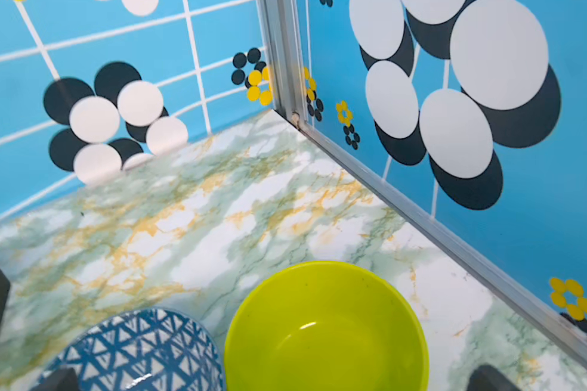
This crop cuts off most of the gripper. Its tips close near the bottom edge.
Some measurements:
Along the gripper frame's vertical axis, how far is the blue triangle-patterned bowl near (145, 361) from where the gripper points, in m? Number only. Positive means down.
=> 0.15
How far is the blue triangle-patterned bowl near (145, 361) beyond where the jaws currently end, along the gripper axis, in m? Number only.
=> 0.13
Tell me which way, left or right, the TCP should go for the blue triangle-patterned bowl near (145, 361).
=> left
